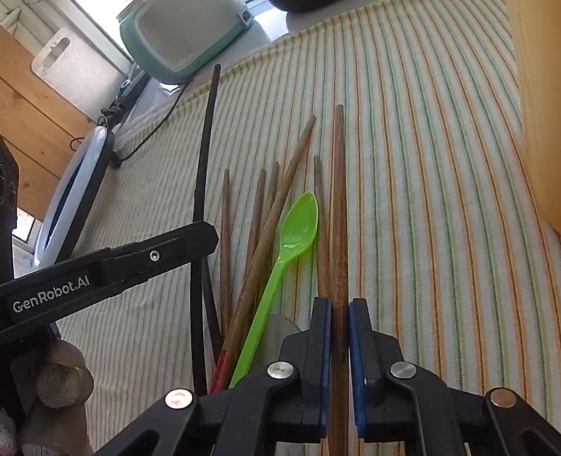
From the viewpoint of this photo, the surface at x=97, y=86 is 60.1 centimetres away.
As far as I can tell, the surface at x=266, y=110 is 27.5 centimetres from the camera.
The camera sees the surface at x=289, y=197 at a depth of 21.1 centimetres.
The distance between the lens and the surface at x=267, y=43 is 34.6 centimetres.
